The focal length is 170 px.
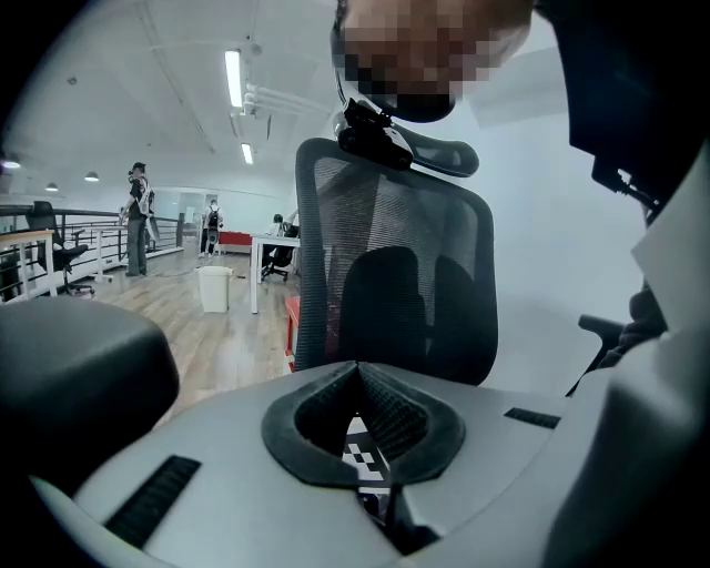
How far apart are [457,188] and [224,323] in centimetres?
187.8

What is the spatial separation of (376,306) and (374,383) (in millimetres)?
193

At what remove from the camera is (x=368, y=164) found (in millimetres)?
308

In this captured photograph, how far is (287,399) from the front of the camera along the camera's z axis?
6.1 cm

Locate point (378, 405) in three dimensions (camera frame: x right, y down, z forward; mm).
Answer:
(13, 71, 81)

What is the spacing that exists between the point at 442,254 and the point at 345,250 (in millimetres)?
214

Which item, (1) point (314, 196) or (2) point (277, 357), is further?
(2) point (277, 357)

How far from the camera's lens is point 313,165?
27.5cm

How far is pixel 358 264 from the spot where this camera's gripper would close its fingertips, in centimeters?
18.4

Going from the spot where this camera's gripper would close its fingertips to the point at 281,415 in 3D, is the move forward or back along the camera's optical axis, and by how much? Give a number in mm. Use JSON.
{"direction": "back", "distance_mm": 59}

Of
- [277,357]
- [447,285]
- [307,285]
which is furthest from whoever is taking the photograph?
[277,357]

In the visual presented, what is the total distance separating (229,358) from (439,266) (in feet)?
4.34

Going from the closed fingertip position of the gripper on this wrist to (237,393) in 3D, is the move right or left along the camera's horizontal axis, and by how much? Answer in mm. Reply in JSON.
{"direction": "left", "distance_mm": 64}

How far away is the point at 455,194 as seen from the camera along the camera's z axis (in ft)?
1.16

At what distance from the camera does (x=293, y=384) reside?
0.07 meters

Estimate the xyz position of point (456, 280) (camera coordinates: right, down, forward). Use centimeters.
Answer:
(22.6, -0.2, 33.8)

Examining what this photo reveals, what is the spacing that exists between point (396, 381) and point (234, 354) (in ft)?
4.41

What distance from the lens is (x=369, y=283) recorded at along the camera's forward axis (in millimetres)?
277

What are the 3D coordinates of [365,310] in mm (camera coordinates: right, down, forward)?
(17, 48, 270)

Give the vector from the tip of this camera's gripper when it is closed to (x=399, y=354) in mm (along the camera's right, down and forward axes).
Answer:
(73, 81, 172)

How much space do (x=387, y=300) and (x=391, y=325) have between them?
45 millimetres

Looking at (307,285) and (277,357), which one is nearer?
(307,285)

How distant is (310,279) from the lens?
240 mm

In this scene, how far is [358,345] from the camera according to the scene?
10.30 inches

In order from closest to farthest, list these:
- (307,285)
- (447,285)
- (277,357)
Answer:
(307,285) → (447,285) → (277,357)

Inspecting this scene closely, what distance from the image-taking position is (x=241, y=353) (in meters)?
1.01
